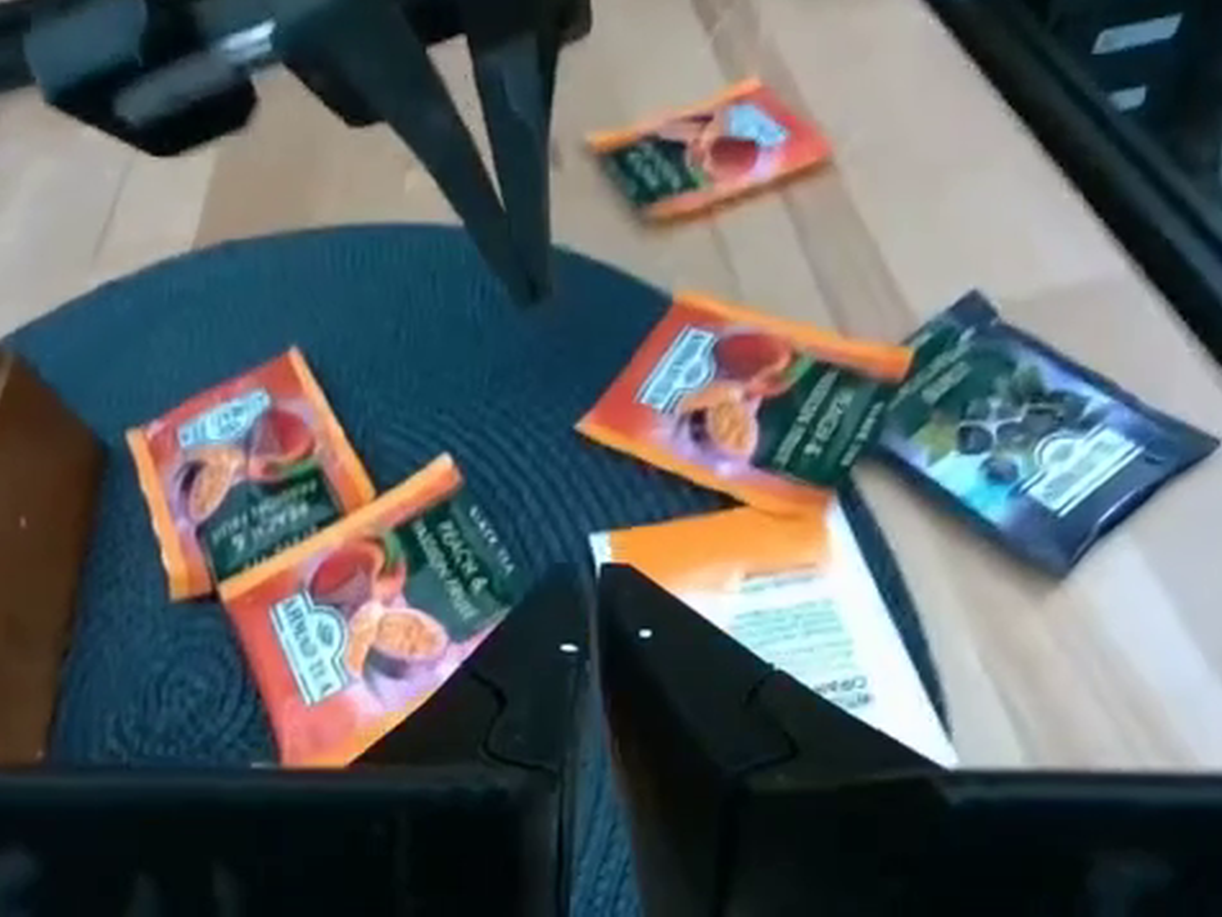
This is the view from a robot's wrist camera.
> Looking at the orange sachet @ (745, 401), how wide is it, in centimetres? Just the number.
7.3
> At what distance from the camera does the orange sachet @ (745, 401) appear, in centimetres? Just the number.
24.1
